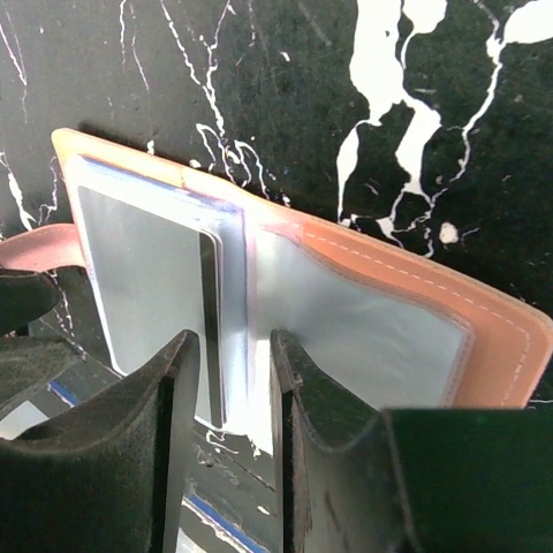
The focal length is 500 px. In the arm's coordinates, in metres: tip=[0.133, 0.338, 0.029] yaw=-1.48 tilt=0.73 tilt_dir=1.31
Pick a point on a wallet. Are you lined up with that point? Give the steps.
Wallet: pixel (210, 262)
Spot straight below the gripper: (238, 333)
Gap right in the picture ≈ -0.007 m
Gap up in the picture ≈ 0.025 m
Picture right, in the arm's axes = (cos(yaw), sin(yaw)) = (cos(-1.48), sin(-1.48)) = (0.091, -0.996)
Picture up, in the arm's axes = (-sin(yaw), cos(yaw)) = (0.996, 0.091)
Move = gap right × picture right + gap up × picture up = -0.007 × (0.091, -0.996) + 0.025 × (0.996, 0.091) = (0.024, 0.009) m
Goal = tip + move = (0.133, 0.338) + (0.024, 0.009) = (0.157, 0.347) m
Distance to move = √(0.024² + 0.009²) = 0.026 m
Lined up (within 0.02 m)? 0.026 ≥ 0.02, so no
